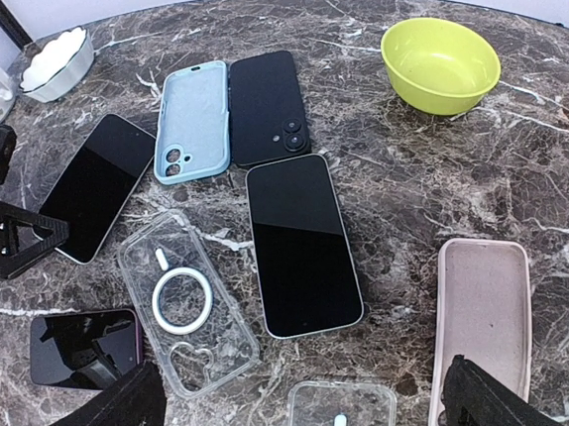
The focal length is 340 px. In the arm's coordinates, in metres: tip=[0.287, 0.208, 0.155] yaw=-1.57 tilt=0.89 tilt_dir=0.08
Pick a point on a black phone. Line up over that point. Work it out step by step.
Black phone: at (307, 280)
Going straight down, the gripper lands at: (326, 371)
Gap right in the picture ≈ -0.012 m
Gap up in the picture ≈ 0.066 m
Picture right, in the arm's axes = (cos(yaw), sin(yaw)) = (cos(-1.57), sin(-1.57)) = (0.001, -1.000)
Picture up, in the arm's axes = (-sin(yaw), cos(yaw)) = (1.000, 0.001)
Move = gap right × picture right + gap up × picture up = -0.012 × (0.001, -1.000) + 0.066 × (1.000, 0.001) = (0.066, 0.012) m
Target = tip + move = (0.287, 0.208) + (0.066, 0.012) = (0.353, 0.220) m
Distance to move = √(0.066² + 0.012²) = 0.067 m
Lined up before moving (within 0.02 m)? 0.067 ≥ 0.02, so no
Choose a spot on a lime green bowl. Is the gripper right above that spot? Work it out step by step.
Lime green bowl: at (442, 67)
Going straight down, the gripper lands at: (326, 371)
Gap right in the picture ≈ 0.130 m
Gap up in the picture ≈ 0.272 m
Picture right, in the arm's axes = (cos(yaw), sin(yaw)) = (cos(-1.57), sin(-1.57)) = (0.001, -1.000)
Picture up, in the arm's axes = (-sin(yaw), cos(yaw)) = (1.000, 0.001)
Move = gap right × picture right + gap up × picture up = 0.130 × (0.001, -1.000) + 0.272 × (1.000, 0.001) = (0.272, -0.130) m
Target = tip + move = (0.287, 0.208) + (0.272, -0.130) = (0.559, 0.078) m
Distance to move = √(0.272² + (-0.130)²) = 0.301 m
Lined up (within 0.02 m)? 0.301 ≥ 0.02, so no
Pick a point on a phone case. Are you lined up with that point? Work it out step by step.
Phone case: at (192, 127)
Going straight down, the gripper lands at: (326, 371)
Gap right in the picture ≈ -0.128 m
Gap up in the picture ≈ 0.223 m
Picture right, in the arm's axes = (cos(yaw), sin(yaw)) = (cos(-1.57), sin(-1.57)) = (0.001, -1.000)
Picture up, in the arm's axes = (-sin(yaw), cos(yaw)) = (1.000, 0.001)
Move = gap right × picture right + gap up × picture up = -0.128 × (0.001, -1.000) + 0.223 × (1.000, 0.001) = (0.223, 0.128) m
Target = tip + move = (0.287, 0.208) + (0.223, 0.128) = (0.510, 0.336) m
Distance to move = √(0.223² + 0.128²) = 0.257 m
Lined up (within 0.02 m)? 0.257 ≥ 0.02, so no
